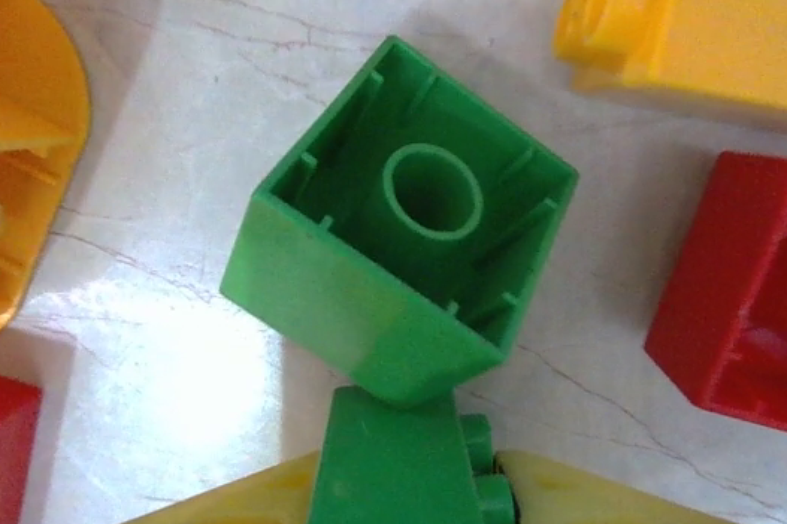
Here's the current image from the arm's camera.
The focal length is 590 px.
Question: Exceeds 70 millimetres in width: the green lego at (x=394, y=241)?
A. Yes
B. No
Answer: B

